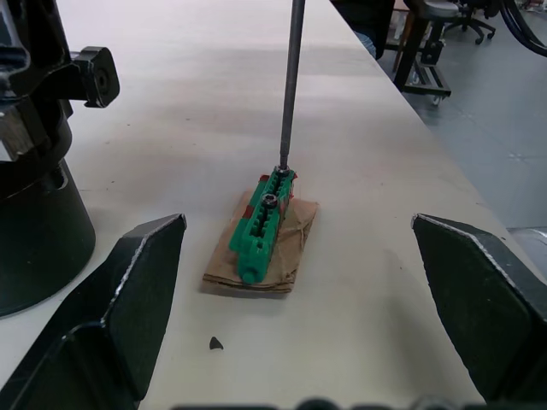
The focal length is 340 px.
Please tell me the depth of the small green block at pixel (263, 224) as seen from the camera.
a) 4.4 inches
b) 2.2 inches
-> a) 4.4 inches
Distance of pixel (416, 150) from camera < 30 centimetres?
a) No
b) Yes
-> b) Yes
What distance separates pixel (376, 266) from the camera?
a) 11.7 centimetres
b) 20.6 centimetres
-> a) 11.7 centimetres
